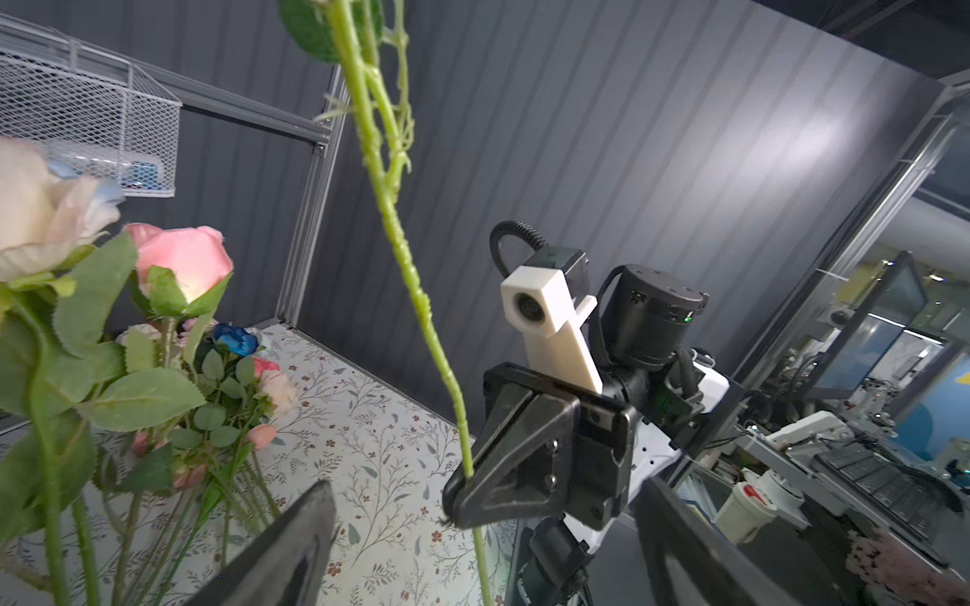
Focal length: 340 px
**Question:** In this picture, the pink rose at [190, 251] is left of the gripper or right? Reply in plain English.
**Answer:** With the gripper as reference, the pink rose at [190, 251] sits to the left.

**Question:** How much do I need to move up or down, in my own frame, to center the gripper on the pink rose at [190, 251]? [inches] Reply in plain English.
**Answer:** To bring the jaws onto the pink rose at [190, 251] vertically in the wrist view, the gripper should travel 0.8 inches up.

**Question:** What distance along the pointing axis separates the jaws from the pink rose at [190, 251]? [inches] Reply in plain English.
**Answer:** The axial distance from the jaws to the pink rose at [190, 251] is 5.8 inches.

